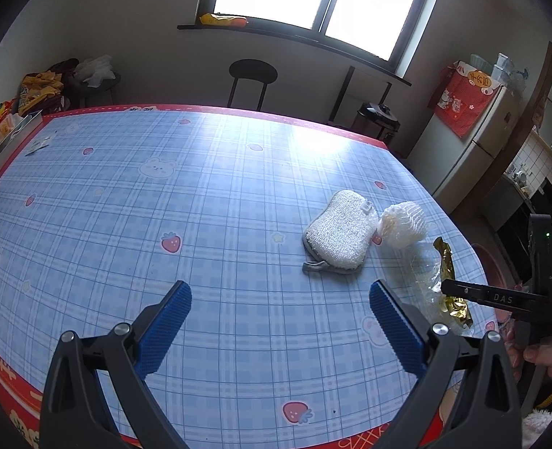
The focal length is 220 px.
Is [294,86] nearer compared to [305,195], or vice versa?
[305,195]

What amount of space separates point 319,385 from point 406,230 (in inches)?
8.95

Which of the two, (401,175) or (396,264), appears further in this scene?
(401,175)

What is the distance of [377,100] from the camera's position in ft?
4.252

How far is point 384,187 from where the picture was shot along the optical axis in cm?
43.0

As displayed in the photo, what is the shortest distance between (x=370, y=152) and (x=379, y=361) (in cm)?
49.1

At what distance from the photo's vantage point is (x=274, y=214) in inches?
12.28

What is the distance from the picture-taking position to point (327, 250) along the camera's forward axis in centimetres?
26.9

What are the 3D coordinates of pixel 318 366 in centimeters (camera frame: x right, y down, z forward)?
(4.3, 14.6, 19.3)

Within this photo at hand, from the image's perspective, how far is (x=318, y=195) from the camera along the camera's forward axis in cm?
36.2

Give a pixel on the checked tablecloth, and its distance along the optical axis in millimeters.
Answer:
[172, 192], 295 millimeters

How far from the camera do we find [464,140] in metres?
1.030

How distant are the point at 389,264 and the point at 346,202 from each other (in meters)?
0.117

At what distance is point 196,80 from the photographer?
3.263 feet

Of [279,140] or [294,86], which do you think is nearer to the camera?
[279,140]

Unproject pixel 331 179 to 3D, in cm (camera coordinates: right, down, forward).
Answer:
(10.1, -8.2, 39.8)

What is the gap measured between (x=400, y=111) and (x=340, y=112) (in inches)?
20.81

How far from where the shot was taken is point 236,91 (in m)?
1.116
